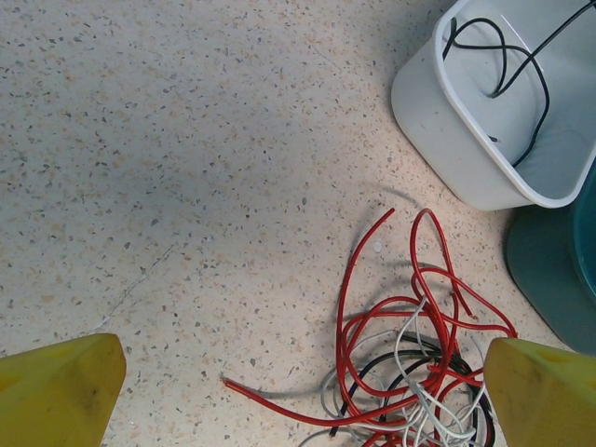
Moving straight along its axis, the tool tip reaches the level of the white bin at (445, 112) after 18.4 cm.
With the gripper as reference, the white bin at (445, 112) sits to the right.
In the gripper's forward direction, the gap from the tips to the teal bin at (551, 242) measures 16.7 cm.
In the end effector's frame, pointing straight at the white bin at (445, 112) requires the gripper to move up.
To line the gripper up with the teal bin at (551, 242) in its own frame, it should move 18.4 cm right and 6.1 cm down.
